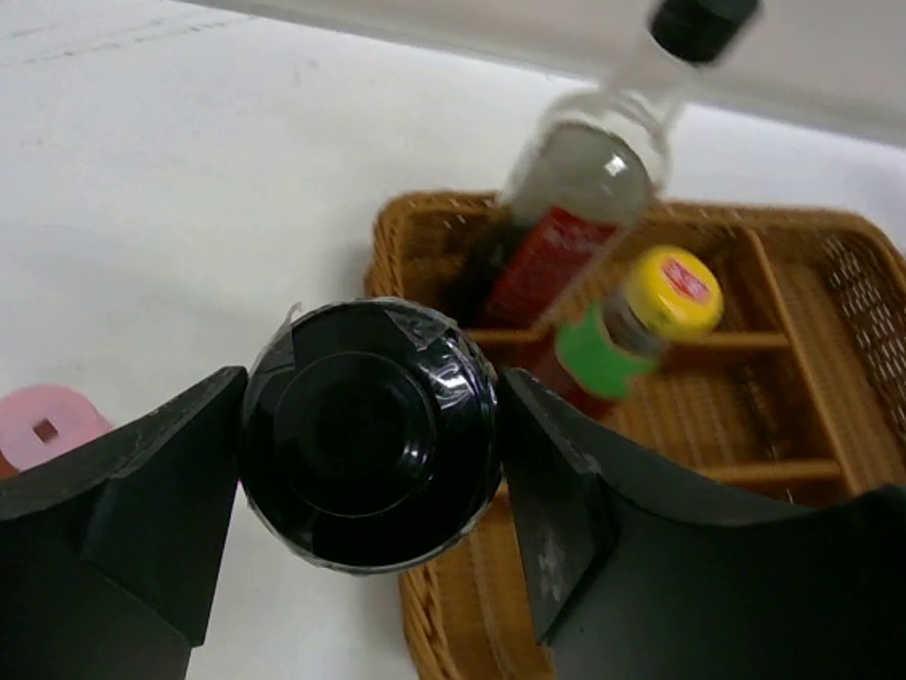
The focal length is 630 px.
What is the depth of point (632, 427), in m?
0.411
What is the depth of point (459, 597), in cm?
34.2
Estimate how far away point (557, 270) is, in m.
0.320
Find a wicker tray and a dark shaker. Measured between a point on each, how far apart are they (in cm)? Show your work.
Wicker tray: at (789, 403), depth ~ 40.1 cm
Dark shaker: at (369, 433), depth ~ 12.3 cm
Gap across the image ~ 26.4 cm
Depth gap = 40.1 - 12.3 = 27.8 cm
Straight-line distance = sqrt(gap across the image**2 + depth gap**2) = sqrt(26.4**2 + 27.8**2) = 38.3 cm
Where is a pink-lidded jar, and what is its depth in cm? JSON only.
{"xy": [40, 425], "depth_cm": 25.0}
